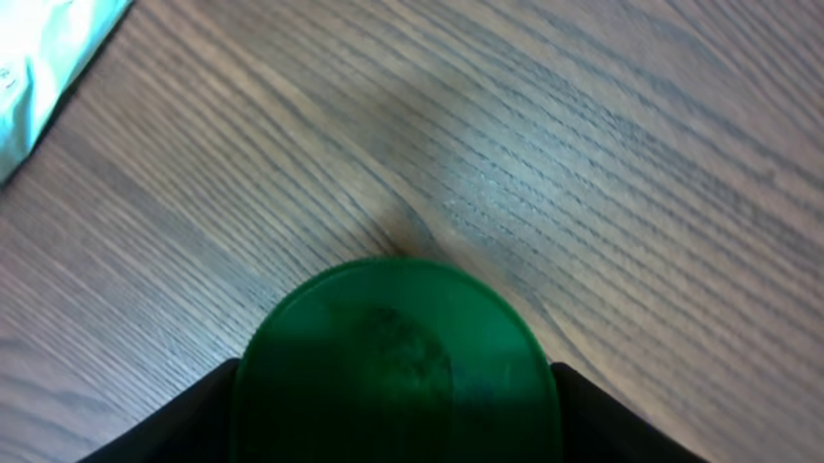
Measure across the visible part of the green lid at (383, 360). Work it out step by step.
Real size ≈ 5.8 cm
Opposite edges: (242, 361), (544, 359)
Size in pixels = √((544 - 242)² + (361 - 359)²) = 302 px
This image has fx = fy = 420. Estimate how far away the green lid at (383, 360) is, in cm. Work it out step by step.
Depth = focal length · real size / size in pixels = 420 · 5.8 / 302 = 8.1 cm
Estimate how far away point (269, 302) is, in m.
0.180
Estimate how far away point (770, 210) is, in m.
0.171
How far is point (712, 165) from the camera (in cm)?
16.9
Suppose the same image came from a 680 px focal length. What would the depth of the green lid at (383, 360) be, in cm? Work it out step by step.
Depth = focal length · real size / size in pixels = 680 · 5.8 / 302 = 13.1 cm
